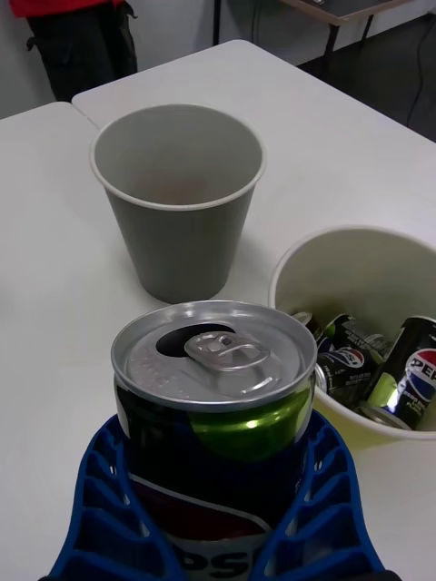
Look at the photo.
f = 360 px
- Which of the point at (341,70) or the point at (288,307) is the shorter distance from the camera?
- The point at (288,307).
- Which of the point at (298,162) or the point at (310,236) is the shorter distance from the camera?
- The point at (310,236).
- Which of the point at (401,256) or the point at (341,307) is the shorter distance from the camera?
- The point at (401,256).
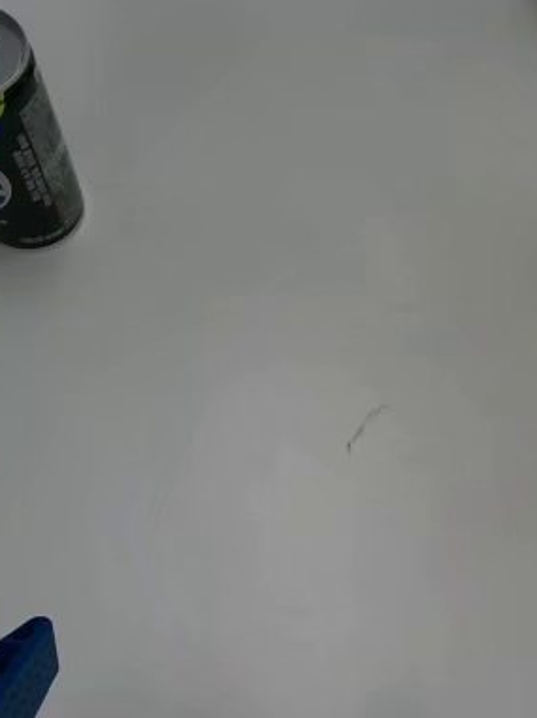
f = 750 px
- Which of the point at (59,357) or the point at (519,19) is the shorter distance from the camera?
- The point at (59,357).
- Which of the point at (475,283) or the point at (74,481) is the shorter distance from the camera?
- The point at (74,481).
